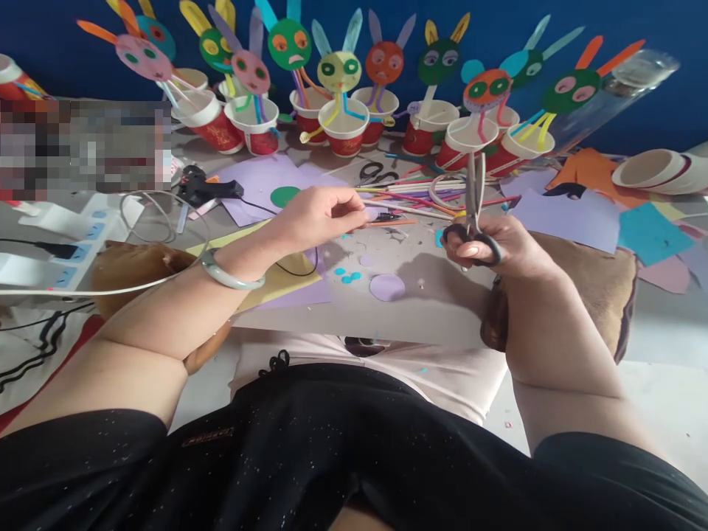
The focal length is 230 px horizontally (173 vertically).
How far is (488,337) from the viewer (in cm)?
32.4

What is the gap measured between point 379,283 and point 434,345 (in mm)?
276

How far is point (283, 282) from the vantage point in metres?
0.321

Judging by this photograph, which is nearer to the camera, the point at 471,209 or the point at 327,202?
the point at 471,209

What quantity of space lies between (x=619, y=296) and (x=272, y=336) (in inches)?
21.45

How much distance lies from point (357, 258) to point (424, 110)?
340mm

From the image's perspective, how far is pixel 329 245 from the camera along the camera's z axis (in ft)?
1.168

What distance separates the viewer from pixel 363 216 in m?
0.242

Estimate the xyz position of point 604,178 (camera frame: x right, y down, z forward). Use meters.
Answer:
(0.454, -0.210, 0.461)

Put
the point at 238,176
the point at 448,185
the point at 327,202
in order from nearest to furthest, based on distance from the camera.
the point at 327,202, the point at 238,176, the point at 448,185

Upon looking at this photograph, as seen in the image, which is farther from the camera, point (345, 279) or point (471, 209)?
point (345, 279)

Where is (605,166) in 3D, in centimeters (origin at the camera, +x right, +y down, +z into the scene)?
(46.9, -24.9, 47.4)

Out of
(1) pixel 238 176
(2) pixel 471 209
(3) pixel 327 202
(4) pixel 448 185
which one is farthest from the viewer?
(4) pixel 448 185

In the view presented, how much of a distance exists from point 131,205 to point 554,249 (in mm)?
616

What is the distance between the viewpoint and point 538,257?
232 mm

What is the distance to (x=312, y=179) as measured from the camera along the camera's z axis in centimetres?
39.5

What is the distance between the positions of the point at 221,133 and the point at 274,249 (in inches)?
12.32

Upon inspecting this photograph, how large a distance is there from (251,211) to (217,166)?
0.429ft

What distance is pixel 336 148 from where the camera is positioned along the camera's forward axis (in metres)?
0.394

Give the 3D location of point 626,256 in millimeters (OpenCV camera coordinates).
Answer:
(379, -17, 357)

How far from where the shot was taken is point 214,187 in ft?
1.137

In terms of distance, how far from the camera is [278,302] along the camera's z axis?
0.311 m
